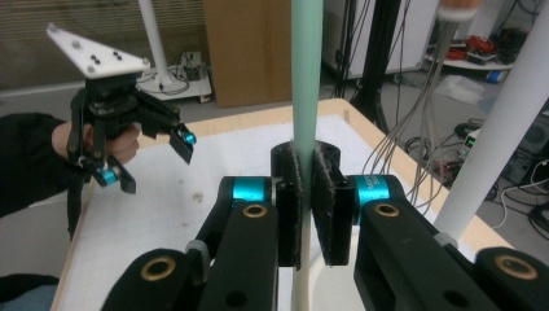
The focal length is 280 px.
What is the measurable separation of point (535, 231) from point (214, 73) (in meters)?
1.845

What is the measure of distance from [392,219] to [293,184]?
0.093 ft

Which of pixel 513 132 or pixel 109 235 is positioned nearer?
pixel 513 132

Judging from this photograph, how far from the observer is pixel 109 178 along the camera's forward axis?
26.9 centimetres

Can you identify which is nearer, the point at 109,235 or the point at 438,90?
the point at 109,235

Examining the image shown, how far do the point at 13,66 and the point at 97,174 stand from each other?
2705mm

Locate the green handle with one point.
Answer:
(306,97)

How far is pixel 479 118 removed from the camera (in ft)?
6.232

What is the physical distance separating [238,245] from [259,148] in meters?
0.500

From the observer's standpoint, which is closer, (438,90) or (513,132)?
(513,132)

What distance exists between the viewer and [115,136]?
1.121 ft

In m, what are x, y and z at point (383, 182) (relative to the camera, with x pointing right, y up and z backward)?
(0.032, -0.008, -0.083)

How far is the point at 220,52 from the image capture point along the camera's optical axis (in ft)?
5.881

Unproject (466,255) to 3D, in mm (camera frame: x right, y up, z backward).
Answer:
(248, -131, -360)

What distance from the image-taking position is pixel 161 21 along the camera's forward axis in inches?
85.08

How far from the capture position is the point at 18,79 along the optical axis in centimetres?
219.3

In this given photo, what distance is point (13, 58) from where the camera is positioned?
83.24 inches

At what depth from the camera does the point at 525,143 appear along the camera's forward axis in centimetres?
128.6
